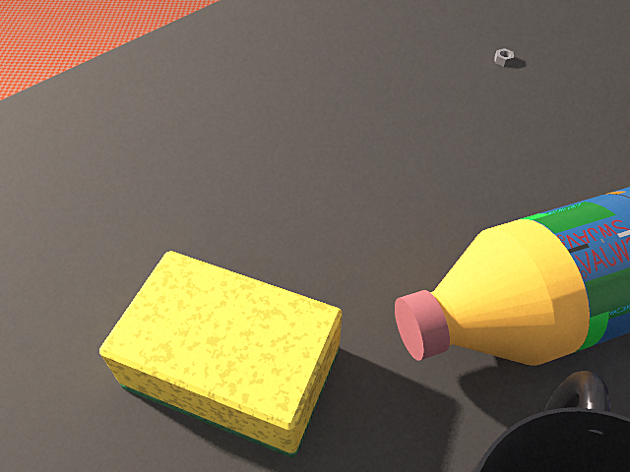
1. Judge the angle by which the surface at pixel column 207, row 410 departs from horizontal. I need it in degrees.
90
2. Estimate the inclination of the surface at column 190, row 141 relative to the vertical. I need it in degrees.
90
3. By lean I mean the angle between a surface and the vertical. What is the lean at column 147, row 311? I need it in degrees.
90
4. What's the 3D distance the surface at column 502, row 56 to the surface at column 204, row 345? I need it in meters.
0.330
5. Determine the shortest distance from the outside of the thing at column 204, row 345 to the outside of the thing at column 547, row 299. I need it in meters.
0.027
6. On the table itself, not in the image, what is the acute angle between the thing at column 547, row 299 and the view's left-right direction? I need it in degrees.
20
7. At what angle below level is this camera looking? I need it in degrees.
52
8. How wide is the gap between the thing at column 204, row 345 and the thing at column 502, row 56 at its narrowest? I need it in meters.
0.276
